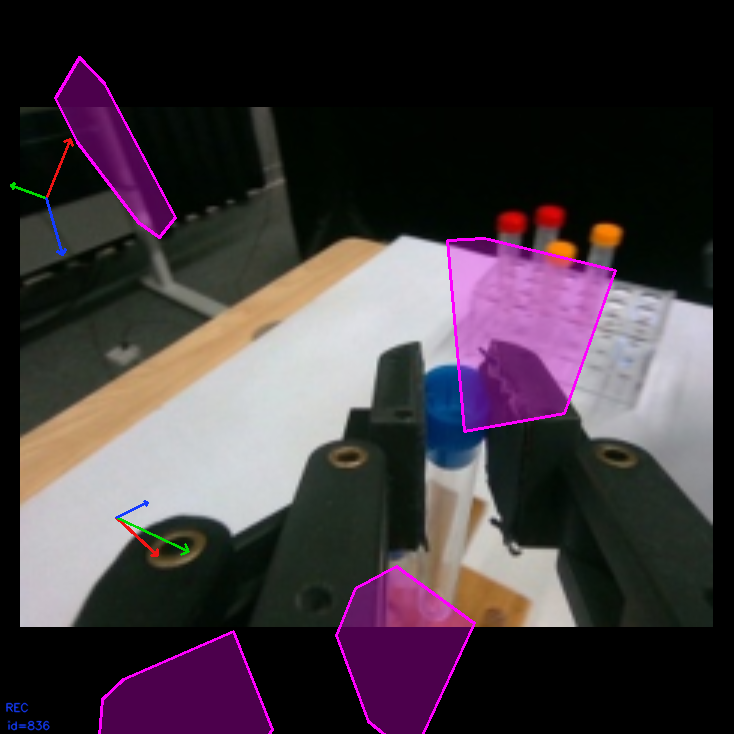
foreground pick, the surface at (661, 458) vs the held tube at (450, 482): The held tube at (450, 482)
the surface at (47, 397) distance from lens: 1.437m
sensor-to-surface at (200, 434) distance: 0.393m
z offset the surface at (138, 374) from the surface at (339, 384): 0.065m
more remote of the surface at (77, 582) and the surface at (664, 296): The surface at (664, 296)
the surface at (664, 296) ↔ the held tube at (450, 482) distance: 0.365m
